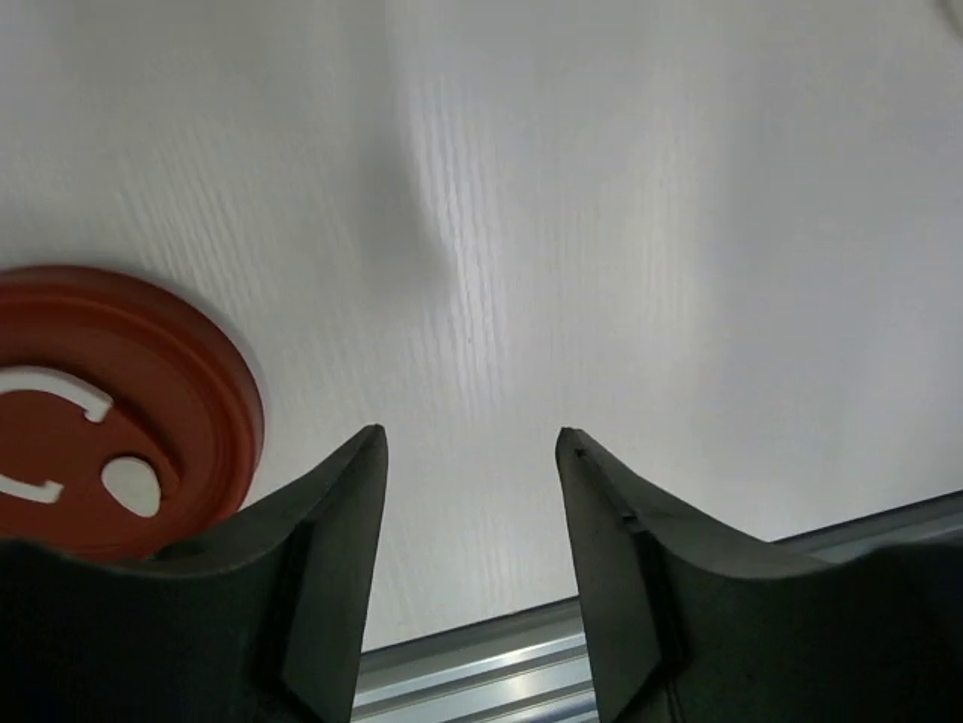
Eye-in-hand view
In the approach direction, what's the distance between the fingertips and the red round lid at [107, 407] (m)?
0.028
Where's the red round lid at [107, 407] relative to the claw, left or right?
left
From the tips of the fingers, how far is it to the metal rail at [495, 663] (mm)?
200
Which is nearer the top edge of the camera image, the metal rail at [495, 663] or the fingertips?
the fingertips
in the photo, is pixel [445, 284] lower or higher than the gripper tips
higher
